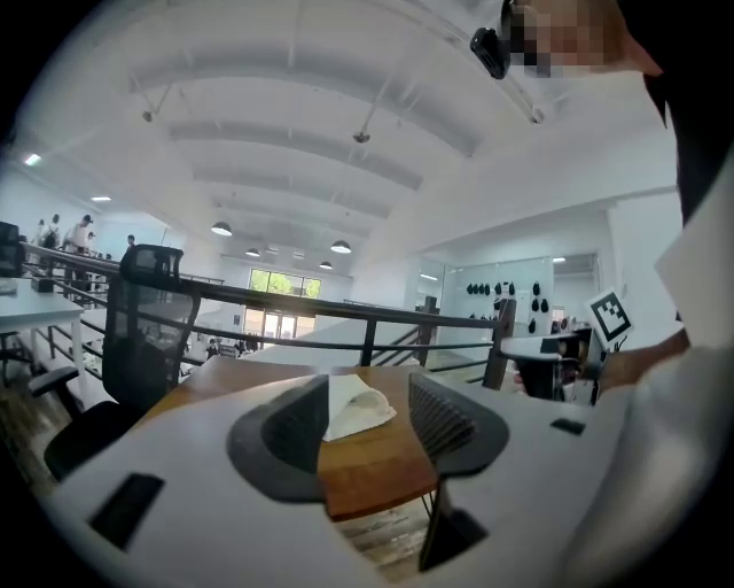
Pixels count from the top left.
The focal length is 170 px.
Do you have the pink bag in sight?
no
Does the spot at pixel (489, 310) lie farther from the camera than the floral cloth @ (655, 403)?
can't see any floral cloth
